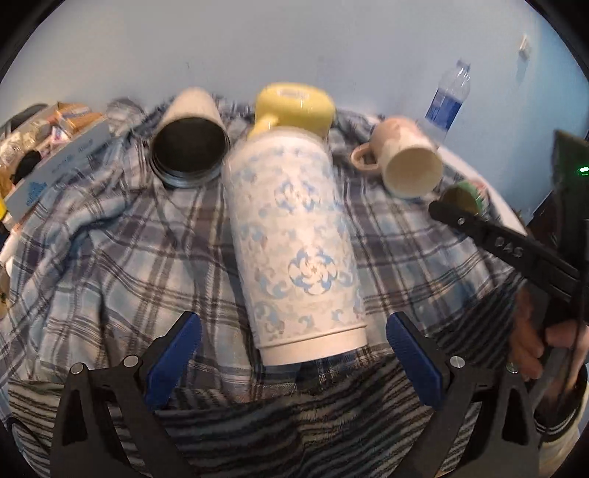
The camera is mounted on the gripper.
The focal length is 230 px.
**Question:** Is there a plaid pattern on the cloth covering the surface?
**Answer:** Yes, it is plaid.

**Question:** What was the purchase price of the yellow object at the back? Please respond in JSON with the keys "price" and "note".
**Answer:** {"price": null, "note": "The price cannot be determined from the photo."}

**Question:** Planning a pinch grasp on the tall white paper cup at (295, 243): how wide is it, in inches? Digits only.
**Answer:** 2.5

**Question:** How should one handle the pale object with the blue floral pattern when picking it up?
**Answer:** Grip it gently around its sides so that it is not crushed or dented.

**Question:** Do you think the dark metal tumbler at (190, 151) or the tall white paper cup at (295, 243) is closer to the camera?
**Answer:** tall white paper cup

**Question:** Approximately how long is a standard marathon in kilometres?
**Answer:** About 42.2 kilometres.

